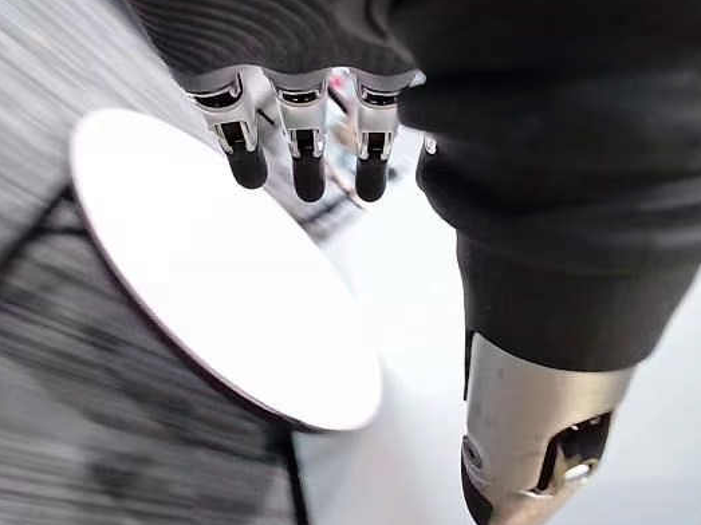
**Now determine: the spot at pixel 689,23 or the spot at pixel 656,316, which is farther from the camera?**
The spot at pixel 656,316

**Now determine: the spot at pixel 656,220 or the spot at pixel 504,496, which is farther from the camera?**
The spot at pixel 504,496

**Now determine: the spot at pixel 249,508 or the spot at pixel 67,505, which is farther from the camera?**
The spot at pixel 249,508

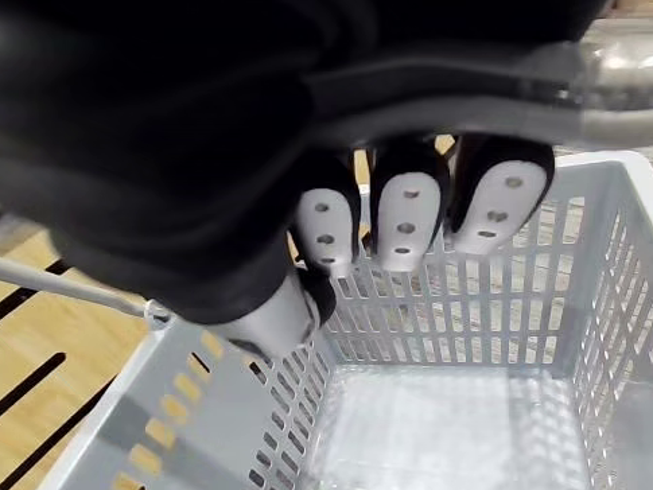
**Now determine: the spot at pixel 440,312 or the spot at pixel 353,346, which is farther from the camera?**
The spot at pixel 353,346

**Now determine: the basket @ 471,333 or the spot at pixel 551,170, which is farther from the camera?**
The basket @ 471,333

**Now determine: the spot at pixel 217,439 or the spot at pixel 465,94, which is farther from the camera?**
The spot at pixel 217,439

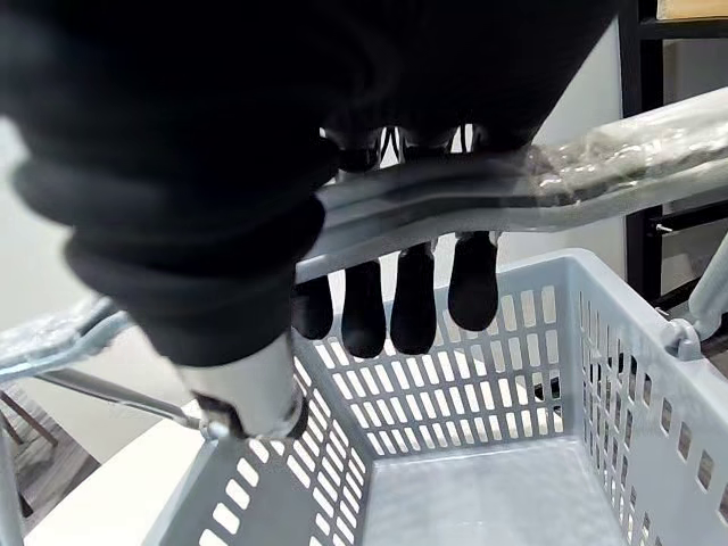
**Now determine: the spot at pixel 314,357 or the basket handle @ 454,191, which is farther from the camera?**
The spot at pixel 314,357

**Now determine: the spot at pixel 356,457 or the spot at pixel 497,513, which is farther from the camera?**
The spot at pixel 356,457

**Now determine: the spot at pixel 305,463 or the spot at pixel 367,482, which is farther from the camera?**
The spot at pixel 367,482

